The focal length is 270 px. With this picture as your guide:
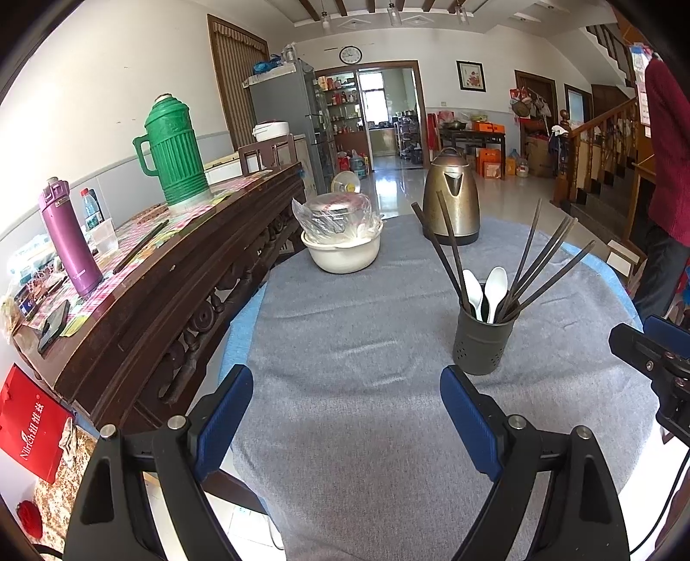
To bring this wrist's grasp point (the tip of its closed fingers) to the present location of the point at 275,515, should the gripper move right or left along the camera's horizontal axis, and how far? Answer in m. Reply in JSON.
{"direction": "left", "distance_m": 0.077}

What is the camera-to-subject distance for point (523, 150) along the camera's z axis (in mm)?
3492

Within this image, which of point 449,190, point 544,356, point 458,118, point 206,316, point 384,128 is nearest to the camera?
point 544,356

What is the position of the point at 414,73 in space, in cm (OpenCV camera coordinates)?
(115.0, -366.6, 309.8)

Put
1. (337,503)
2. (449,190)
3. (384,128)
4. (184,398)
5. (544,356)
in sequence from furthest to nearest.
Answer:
(384,128)
(449,190)
(184,398)
(544,356)
(337,503)

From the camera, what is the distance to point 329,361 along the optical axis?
38.8 centimetres

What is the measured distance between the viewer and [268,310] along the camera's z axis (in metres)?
0.506

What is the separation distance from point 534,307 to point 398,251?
340 mm

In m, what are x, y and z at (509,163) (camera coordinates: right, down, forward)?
(2.761, -2.229, 3.401)

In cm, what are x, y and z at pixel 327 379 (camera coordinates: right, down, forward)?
(-2.4, 11.7, 36.2)

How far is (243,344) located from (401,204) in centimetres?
267.8

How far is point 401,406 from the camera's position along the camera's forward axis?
1.014ft

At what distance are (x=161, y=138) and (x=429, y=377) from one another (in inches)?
29.30

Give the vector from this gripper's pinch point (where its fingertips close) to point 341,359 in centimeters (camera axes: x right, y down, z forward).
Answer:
(-0.5, 5.9, 25.9)

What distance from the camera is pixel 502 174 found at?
3.301m

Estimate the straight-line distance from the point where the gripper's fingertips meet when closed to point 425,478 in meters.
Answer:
0.209

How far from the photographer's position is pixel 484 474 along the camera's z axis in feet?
0.697

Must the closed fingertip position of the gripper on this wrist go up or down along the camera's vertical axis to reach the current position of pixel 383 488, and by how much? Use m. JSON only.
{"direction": "down", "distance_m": 0.171}

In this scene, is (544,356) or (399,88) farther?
(399,88)

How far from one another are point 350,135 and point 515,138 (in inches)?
119.34

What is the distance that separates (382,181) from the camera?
372.7 centimetres

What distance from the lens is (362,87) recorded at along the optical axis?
11.771 ft

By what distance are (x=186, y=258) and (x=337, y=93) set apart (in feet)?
15.063

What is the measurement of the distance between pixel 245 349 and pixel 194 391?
0.400 feet

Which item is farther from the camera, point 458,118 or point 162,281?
point 458,118

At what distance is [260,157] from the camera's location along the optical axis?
1429mm

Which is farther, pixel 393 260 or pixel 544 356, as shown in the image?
pixel 393 260
